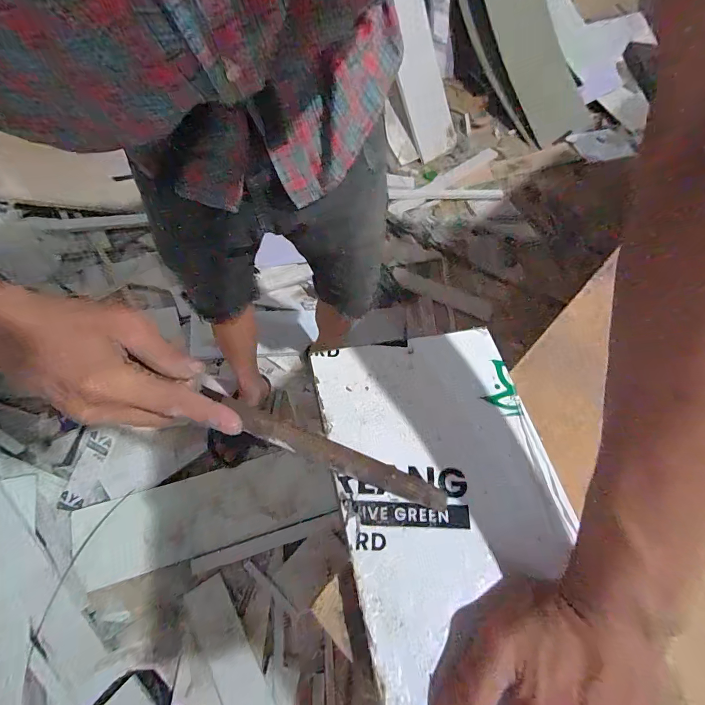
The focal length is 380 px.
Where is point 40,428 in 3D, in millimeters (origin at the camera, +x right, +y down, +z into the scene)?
(-793, 193, 960)

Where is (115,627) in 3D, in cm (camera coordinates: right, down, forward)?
(-51.0, 59.4, 81.5)

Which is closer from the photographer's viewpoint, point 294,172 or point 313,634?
point 294,172

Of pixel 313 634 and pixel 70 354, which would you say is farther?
pixel 313 634

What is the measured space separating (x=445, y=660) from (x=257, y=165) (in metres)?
0.508

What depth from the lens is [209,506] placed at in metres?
0.946

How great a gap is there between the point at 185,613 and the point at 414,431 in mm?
868

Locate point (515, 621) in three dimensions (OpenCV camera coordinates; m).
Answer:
(0.092, 0.152, 0.214)

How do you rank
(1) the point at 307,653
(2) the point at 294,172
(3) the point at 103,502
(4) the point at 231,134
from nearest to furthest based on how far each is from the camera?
(4) the point at 231,134
(2) the point at 294,172
(1) the point at 307,653
(3) the point at 103,502

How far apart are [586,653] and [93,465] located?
42.07 inches

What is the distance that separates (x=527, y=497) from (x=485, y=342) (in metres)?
0.132

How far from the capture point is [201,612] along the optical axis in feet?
2.777

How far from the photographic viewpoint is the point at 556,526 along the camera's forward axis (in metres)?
0.264

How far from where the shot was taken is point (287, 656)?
81.2 centimetres

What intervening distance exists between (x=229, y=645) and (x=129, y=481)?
44.9cm

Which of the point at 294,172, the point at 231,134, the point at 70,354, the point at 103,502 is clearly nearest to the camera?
the point at 70,354

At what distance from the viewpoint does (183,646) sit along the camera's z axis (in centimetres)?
81.9

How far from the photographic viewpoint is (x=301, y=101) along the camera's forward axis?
1.386ft

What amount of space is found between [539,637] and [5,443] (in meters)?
1.182

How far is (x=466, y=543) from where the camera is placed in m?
0.257

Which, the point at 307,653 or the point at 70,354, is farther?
the point at 307,653

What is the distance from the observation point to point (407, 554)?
0.251m

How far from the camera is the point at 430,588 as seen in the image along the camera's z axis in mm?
243
